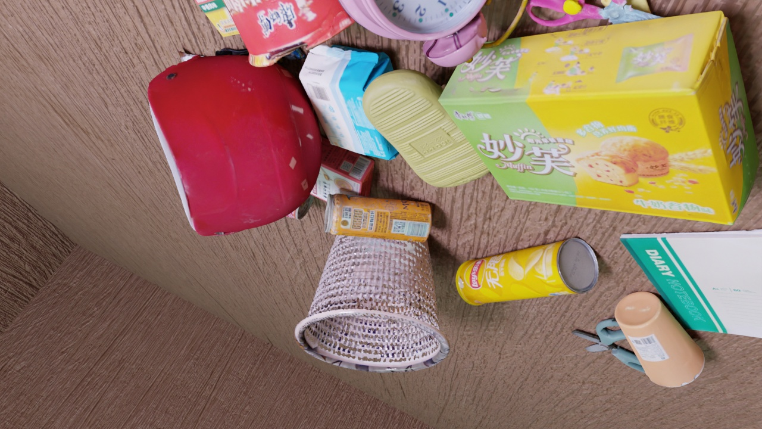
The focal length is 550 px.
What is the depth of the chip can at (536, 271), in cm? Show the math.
Edges: (457, 289), (598, 261)
Actual size across the view: about 20.0 cm
Apparent size = sqrt((598 - 457)^2 + (289 - 261)^2) = 144 px
Distance = focal length * actual size / apparent size = 550 * 20.0 / 144 = 76.4 cm
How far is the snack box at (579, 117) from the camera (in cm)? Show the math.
Edges: (439, 101), (748, 103)
Actual size across the view: about 25.7 cm
Apparent size = sqrt((748 - 439)^2 + (103 - 101)^2) = 309 px
Distance = focal length * actual size / apparent size = 550 * 25.7 / 309 = 45.7 cm
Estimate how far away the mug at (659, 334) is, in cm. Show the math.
Edges: (622, 298), (691, 382)
Actual size across the view: about 14.4 cm
Apparent size = sqrt((691 - 622)^2 + (382 - 298)^2) = 109 px
Distance = focal length * actual size / apparent size = 550 * 14.4 / 109 = 72.7 cm
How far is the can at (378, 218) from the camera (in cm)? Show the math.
Edges: (325, 213), (431, 223)
Actual size across the view: about 15.0 cm
Apparent size = sqrt((431 - 325)^2 + (223 - 213)^2) = 106 px
Distance = focal length * actual size / apparent size = 550 * 15.0 / 106 = 77.8 cm
